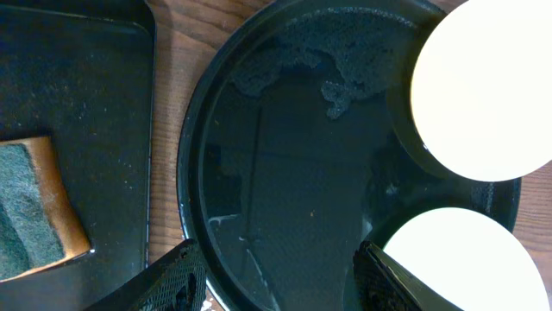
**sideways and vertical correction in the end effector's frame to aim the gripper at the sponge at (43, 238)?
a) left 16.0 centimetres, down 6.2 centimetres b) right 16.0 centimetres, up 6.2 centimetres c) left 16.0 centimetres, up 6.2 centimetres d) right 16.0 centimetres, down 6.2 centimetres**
a) left 16.0 centimetres, down 6.2 centimetres

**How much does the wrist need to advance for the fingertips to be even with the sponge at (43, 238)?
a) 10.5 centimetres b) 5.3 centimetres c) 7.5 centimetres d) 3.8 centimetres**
c) 7.5 centimetres

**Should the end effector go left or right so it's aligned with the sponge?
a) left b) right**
a) left

